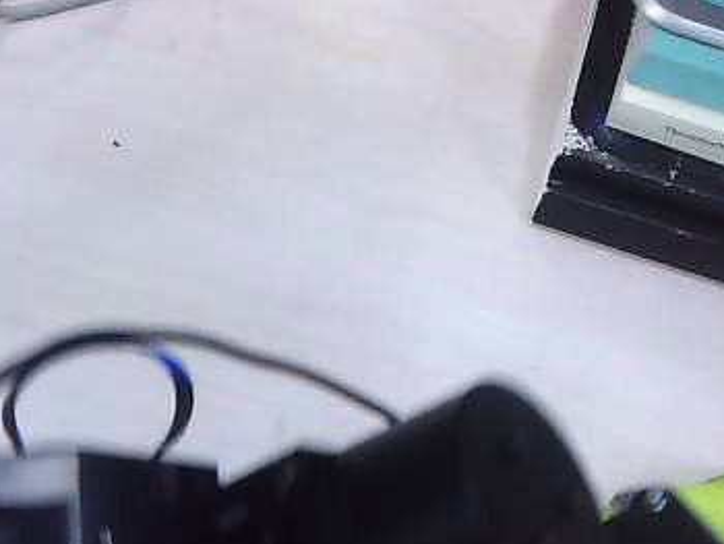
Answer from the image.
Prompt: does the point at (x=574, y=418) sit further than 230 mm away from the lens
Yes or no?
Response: Yes.

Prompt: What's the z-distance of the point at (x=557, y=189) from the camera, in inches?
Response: Maybe 19.3 in.

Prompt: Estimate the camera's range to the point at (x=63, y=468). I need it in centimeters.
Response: That's 18.9 cm.

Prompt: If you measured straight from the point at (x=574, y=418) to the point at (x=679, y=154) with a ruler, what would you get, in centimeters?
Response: I get 14.5 cm.

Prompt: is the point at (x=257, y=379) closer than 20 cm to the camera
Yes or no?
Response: No.

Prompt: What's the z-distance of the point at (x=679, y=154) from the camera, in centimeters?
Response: Its depth is about 48.2 cm.

